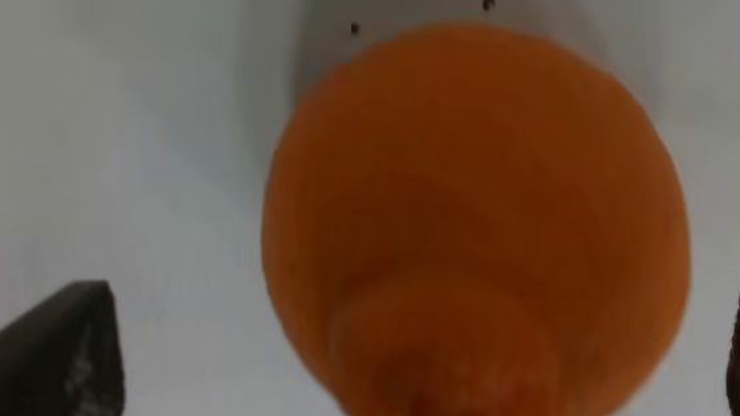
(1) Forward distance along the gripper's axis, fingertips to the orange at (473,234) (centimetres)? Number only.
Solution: 1.4
